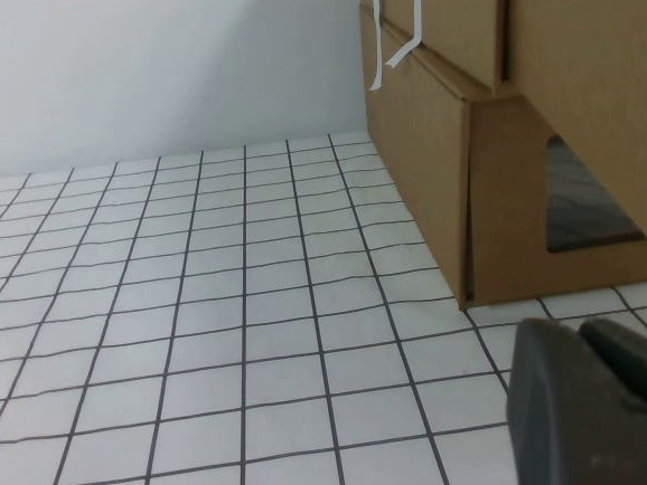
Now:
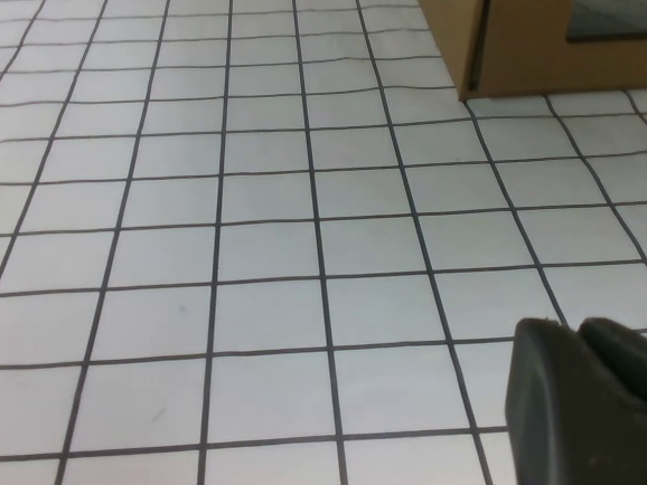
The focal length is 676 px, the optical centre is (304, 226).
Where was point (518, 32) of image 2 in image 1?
[502, 249]
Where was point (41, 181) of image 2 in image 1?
[77, 431]
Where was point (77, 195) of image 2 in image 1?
[110, 442]
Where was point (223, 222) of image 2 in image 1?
[247, 460]
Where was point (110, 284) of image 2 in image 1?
out of view
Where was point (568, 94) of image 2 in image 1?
[560, 296]
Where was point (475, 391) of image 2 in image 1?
out of view
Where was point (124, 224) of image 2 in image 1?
[154, 471]
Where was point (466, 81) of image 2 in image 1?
[462, 292]
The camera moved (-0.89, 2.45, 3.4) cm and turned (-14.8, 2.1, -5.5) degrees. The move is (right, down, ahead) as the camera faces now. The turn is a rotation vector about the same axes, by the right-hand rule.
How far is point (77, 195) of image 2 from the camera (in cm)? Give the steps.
Same point in image 1: (110, 442)
Lens distortion: small
Without the rotation = (110, 442) rotated by (14.8, -2.1, 5.5) degrees = (81, 242)
Disparity in y = 242 - 195 = 47 px
Pixels from centre = 242 - 226 = 16 px
Depth = (focal length · move down - pixels from centre · move ahead) / disparity = (676 · 2.45 - 16 · 3.4) / 47 = (1656.2 - 54.4) / 47 = 1601.8 / 47 = 34.1 cm
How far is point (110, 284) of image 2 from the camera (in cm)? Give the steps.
Same point in image 1: out of view, so can't triangulate
Estimated depth ≈ 29.9 cm
